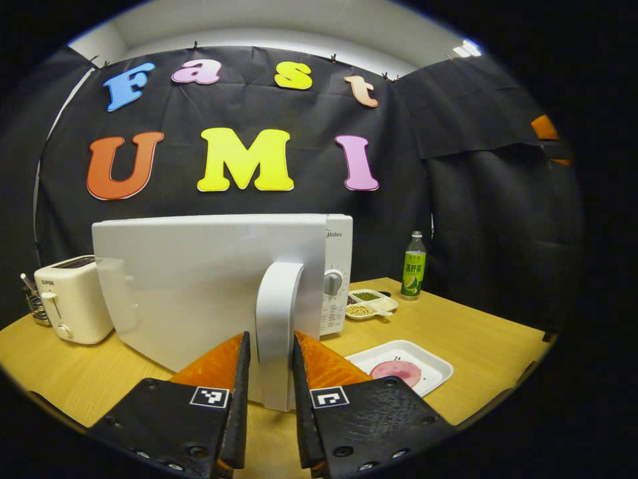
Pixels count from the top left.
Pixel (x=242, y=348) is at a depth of 0.105 metres.
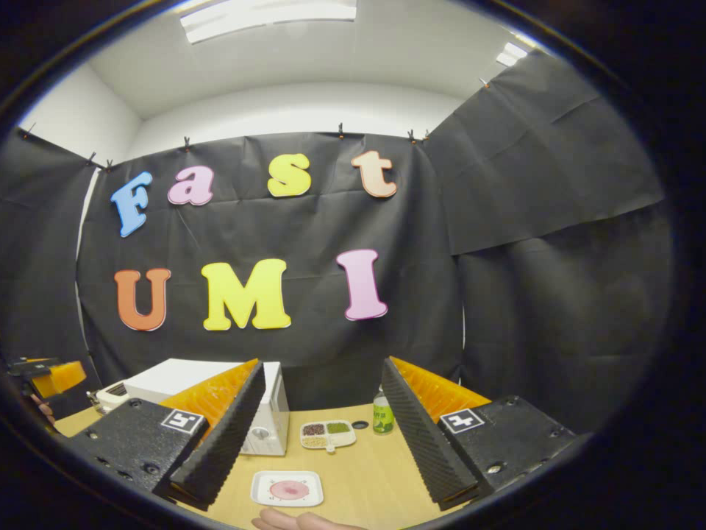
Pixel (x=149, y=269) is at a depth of 0.748 metres.
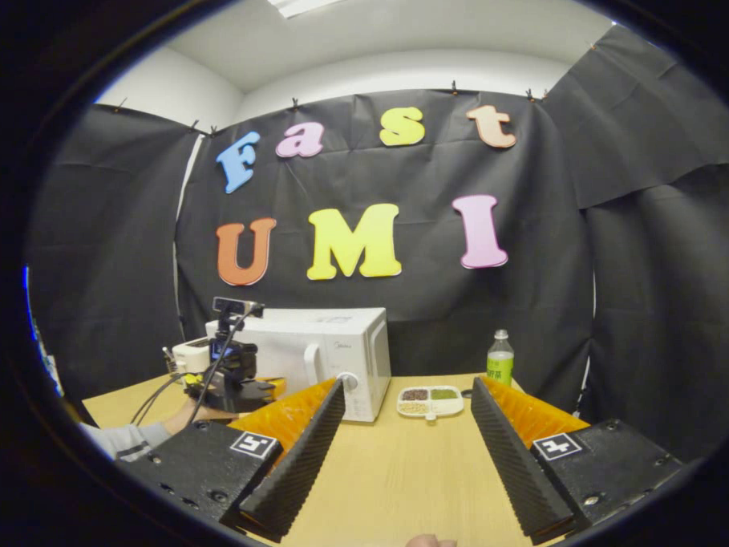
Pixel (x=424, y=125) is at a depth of 0.923 metres.
